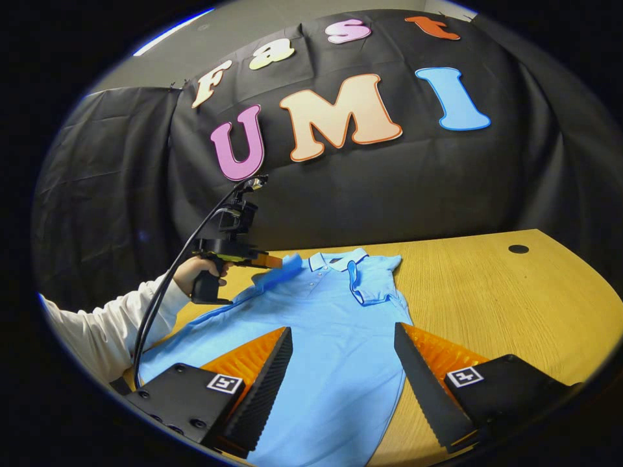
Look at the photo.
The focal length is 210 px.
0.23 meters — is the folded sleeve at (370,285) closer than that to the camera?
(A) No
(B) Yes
A

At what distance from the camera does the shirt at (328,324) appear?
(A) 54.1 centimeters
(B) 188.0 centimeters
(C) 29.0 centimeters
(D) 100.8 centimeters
C

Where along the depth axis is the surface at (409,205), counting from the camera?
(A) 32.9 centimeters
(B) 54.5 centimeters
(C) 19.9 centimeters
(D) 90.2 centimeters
B

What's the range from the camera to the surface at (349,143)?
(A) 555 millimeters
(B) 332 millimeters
A

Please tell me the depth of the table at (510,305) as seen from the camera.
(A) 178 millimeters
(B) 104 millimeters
A

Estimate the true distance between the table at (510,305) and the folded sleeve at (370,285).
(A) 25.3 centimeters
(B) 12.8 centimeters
A

